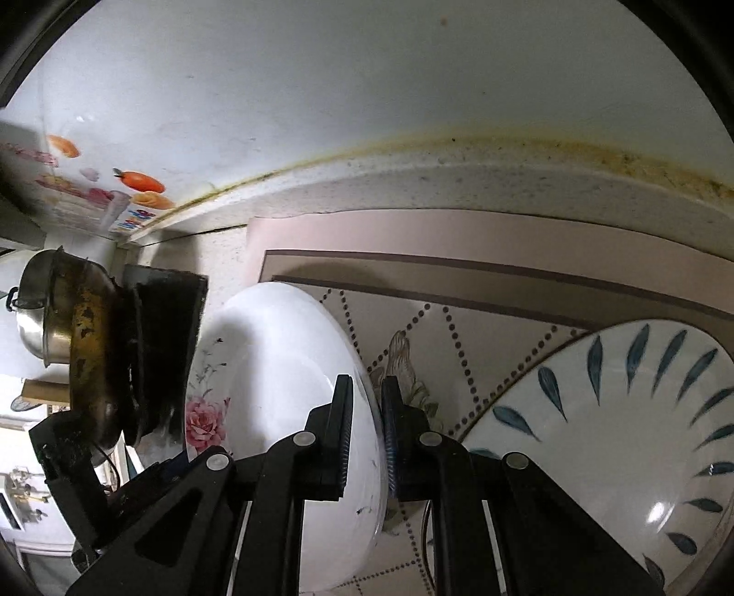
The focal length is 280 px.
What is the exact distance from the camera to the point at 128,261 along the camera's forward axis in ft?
1.740

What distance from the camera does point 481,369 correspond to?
138mm

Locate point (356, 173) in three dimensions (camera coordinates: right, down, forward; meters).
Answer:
(-0.006, -0.074, 0.140)

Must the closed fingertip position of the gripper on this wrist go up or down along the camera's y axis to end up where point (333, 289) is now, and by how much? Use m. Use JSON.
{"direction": "up", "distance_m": 0.051}

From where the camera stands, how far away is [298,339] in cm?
17.7

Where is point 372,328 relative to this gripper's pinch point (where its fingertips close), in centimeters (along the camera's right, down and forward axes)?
(0.2, -2.7, 4.3)

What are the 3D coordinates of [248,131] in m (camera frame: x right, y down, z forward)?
(-0.061, -0.093, 0.116)

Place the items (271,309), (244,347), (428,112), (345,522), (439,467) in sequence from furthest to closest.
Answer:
(244,347)
(271,309)
(345,522)
(428,112)
(439,467)

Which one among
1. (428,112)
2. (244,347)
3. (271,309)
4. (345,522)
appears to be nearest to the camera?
(428,112)

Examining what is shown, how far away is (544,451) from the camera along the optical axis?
113 mm

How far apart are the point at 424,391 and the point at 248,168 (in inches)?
7.02

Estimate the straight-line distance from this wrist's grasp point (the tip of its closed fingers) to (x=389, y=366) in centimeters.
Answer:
3.6

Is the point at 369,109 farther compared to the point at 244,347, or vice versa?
the point at 244,347

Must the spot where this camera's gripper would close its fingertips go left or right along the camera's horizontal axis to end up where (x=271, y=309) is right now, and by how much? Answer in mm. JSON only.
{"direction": "left", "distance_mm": 64}

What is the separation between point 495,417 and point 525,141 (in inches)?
5.18

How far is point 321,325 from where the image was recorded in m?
0.157

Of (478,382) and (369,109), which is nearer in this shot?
(369,109)

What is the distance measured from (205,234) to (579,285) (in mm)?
370

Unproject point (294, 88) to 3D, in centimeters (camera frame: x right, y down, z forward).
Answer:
(-2.9, -8.8, 8.3)

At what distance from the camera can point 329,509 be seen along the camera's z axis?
148 mm

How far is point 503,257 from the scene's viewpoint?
0.452 feet

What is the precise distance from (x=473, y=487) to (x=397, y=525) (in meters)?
0.128

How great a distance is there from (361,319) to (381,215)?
67 mm

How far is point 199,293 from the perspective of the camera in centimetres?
28.6

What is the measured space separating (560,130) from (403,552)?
0.241 metres

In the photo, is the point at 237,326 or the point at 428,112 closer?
the point at 428,112

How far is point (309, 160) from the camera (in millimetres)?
144
